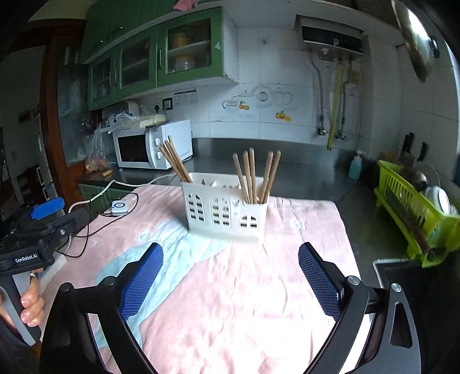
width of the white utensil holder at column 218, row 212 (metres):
0.189
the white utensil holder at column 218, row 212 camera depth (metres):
0.390
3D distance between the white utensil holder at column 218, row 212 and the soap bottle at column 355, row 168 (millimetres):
849
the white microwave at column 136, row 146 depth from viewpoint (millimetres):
903
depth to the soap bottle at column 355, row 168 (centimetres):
79.3
